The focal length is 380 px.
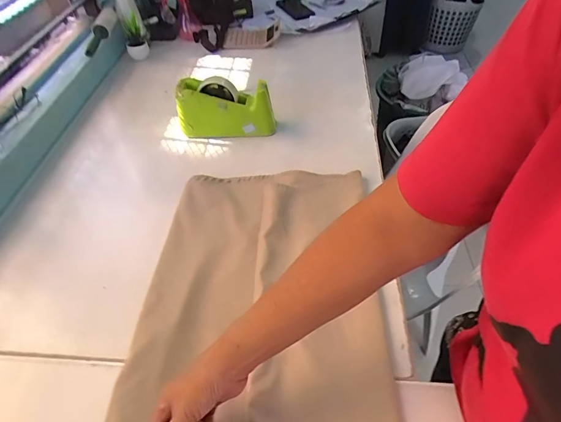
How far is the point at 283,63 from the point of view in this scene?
1.023 m

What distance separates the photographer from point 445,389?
46.2 centimetres

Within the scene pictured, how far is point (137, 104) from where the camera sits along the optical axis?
3.330 feet

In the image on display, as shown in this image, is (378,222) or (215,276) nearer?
(378,222)

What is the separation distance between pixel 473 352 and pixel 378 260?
172mm

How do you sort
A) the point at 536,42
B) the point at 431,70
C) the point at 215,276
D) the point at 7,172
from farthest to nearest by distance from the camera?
the point at 431,70 → the point at 7,172 → the point at 215,276 → the point at 536,42

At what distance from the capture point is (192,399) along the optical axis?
358 millimetres

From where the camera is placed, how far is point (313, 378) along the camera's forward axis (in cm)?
47.5

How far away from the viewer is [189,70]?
40.36 inches

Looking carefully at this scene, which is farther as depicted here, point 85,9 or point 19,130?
point 85,9

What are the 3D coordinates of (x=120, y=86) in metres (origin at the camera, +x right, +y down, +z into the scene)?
(-0.426, -0.331, 1.008)

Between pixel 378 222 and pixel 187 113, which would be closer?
pixel 378 222

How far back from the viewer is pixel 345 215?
35.7 cm

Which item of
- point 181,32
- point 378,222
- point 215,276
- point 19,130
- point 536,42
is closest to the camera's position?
point 536,42

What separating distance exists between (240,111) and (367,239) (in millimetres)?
510

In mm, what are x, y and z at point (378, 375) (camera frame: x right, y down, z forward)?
(124, 208, 480)

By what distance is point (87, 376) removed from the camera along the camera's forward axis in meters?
0.487

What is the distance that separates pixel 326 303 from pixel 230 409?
18.9cm

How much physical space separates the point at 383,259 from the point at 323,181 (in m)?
0.376

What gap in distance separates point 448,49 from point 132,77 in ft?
6.795

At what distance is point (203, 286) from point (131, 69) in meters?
0.736

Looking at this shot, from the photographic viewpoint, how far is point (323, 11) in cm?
120.6

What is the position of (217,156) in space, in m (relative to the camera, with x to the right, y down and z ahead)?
(-0.130, -0.114, 0.783)
